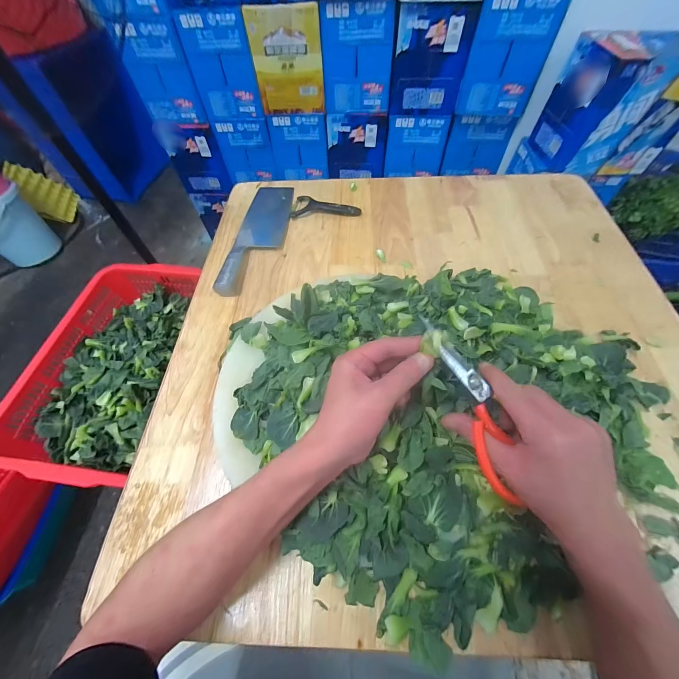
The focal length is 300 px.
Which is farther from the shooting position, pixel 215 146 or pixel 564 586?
pixel 215 146

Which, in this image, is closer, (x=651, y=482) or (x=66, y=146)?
(x=651, y=482)

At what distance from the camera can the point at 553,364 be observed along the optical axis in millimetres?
341

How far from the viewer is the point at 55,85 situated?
1.348m

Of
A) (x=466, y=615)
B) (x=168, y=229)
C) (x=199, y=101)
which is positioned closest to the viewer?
(x=466, y=615)

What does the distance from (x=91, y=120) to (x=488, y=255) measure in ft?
6.853

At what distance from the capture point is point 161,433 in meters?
0.402

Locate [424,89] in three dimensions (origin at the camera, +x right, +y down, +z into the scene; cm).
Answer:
(29.0, -85.3, 102.8)

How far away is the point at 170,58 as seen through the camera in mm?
995

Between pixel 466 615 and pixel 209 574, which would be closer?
pixel 209 574

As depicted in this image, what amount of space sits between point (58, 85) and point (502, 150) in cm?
195.9

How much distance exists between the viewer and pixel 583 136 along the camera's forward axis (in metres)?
0.880

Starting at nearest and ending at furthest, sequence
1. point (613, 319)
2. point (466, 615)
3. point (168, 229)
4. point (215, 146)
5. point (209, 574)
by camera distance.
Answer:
point (209, 574) < point (466, 615) < point (613, 319) < point (215, 146) < point (168, 229)

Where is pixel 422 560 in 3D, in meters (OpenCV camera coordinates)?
(0.078, 0.207, 0.283)

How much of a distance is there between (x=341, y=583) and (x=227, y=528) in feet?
0.471

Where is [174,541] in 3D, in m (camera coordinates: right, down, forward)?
(-0.143, 0.175, 0.261)

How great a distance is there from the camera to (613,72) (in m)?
0.760

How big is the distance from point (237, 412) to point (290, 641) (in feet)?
0.755

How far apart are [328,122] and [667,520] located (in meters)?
1.352

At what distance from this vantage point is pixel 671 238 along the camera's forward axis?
1.142 m

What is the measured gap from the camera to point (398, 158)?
122.2cm

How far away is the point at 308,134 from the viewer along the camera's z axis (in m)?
1.173

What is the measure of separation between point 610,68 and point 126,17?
1377 millimetres
